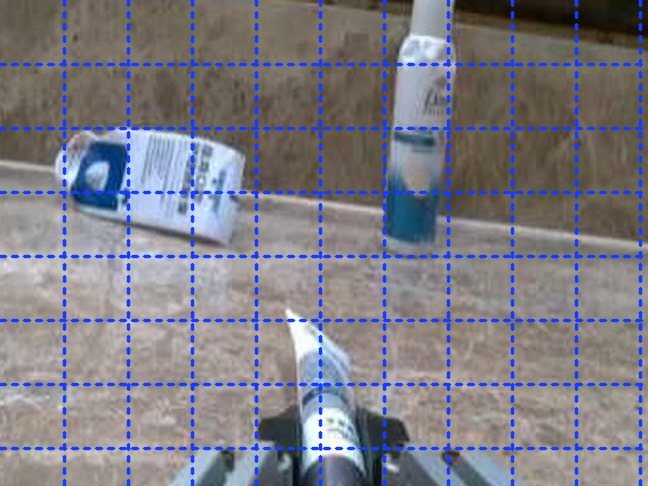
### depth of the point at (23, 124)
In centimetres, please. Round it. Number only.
51

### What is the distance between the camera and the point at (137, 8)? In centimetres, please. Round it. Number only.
50

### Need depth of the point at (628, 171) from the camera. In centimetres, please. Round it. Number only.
54

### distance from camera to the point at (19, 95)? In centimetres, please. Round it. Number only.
50

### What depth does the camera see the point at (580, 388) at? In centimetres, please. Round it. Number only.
30

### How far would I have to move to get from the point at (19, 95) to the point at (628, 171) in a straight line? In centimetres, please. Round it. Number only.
52

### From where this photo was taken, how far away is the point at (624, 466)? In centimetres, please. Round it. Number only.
25

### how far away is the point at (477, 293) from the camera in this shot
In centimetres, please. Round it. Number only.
39

